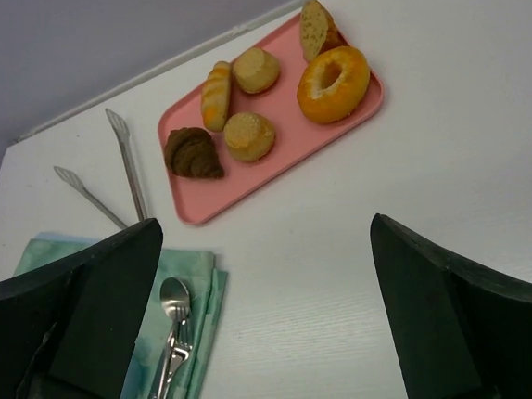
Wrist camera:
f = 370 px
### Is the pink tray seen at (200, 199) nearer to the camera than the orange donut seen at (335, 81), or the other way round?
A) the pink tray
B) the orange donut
B)

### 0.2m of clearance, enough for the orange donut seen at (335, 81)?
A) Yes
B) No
A)

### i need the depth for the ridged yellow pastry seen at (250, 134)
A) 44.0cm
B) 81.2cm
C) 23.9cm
A)

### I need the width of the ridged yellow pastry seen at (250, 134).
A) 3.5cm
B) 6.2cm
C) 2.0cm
B)

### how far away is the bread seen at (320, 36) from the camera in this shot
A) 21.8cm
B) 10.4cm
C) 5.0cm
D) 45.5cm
D)

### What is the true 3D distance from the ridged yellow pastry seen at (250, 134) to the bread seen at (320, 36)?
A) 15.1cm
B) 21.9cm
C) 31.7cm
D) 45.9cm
A)

